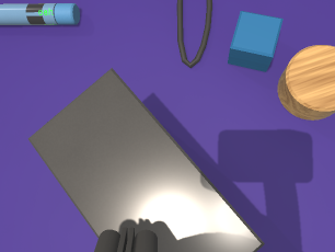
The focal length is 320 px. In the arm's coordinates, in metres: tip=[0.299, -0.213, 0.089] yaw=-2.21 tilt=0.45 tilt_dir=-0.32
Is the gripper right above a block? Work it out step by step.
Block: at (144, 191)
Going straight down, the gripper lands at: (137, 241)
Error right in the image ~ 0.003 m
Error up in the image ~ 0.019 m
Image right, in the arm's axes = (cos(yaw), sin(yaw)) = (cos(-2.21), sin(-2.21)) = (-0.597, -0.803)
Image up, in the arm's axes = (-sin(yaw), cos(yaw)) = (0.803, -0.597)
Move = error right * image right + error up * image up = 0.003 * (-0.597, -0.803) + 0.019 * (0.803, -0.597) = (0.013, -0.014) m
Target = tip + move = (0.299, -0.213) + (0.013, -0.014) = (0.312, -0.227) m
Length of the move = sqrt(0.013**2 + (-0.014)**2) = 0.019 m
Lined up (within 0.02 m)? 0.019 < 0.02, so yes
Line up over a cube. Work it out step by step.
Cube: at (254, 41)
Going straight down, the gripper lands at: (137, 241)
Error right in the image ~ 0.055 m
Error up in the image ~ 0.102 m
Image right, in the arm's axes = (cos(yaw), sin(yaw)) = (cos(-2.21), sin(-2.21)) = (-0.597, -0.803)
Image up, in the arm's axes = (-sin(yaw), cos(yaw)) = (0.803, -0.597)
Move = error right * image right + error up * image up = 0.055 * (-0.597, -0.803) + 0.102 * (0.803, -0.597) = (0.049, -0.105) m
Target = tip + move = (0.299, -0.213) + (0.049, -0.105) = (0.348, -0.318) m
Length of the move = sqrt(0.049**2 + (-0.105)**2) = 0.116 m
Already lined up (within 0.02 m)? 0.116 >= 0.02, so no
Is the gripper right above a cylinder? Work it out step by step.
Cylinder: at (319, 83)
Going straight down, the gripper lands at: (137, 241)
Error right in the image ~ 0.087 m
Error up in the image ~ 0.076 m
Image right, in the arm's axes = (cos(yaw), sin(yaw)) = (cos(-2.21), sin(-2.21)) = (-0.597, -0.803)
Image up, in the arm's axes = (-sin(yaw), cos(yaw)) = (0.803, -0.597)
Move = error right * image right + error up * image up = 0.087 * (-0.597, -0.803) + 0.076 * (0.803, -0.597) = (0.009, -0.115) m
Target = tip + move = (0.299, -0.213) + (0.009, -0.115) = (0.308, -0.328) m
Length of the move = sqrt(0.009**2 + (-0.115)**2) = 0.115 m
Lined up (within 0.02 m)? 0.115 >= 0.02, so no
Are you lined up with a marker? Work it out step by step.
Marker: at (4, 14)
Going straight down, the gripper lands at: (137, 241)
Error right in the image ~ -0.110 m
Error up in the image ~ 0.139 m
Image right, in the arm's axes = (cos(yaw), sin(yaw)) = (cos(-2.21), sin(-2.21)) = (-0.597, -0.803)
Image up, in the arm's axes = (-sin(yaw), cos(yaw)) = (0.803, -0.597)
Move = error right * image right + error up * image up = -0.110 * (-0.597, -0.803) + 0.139 * (0.803, -0.597) = (0.177, 0.005) m
Target = tip + move = (0.299, -0.213) + (0.177, 0.005) = (0.476, -0.208) m
Length of the move = sqrt(0.177**2 + 0.005**2) = 0.177 m
Lined up (within 0.02 m)? 0.177 >= 0.02, so no
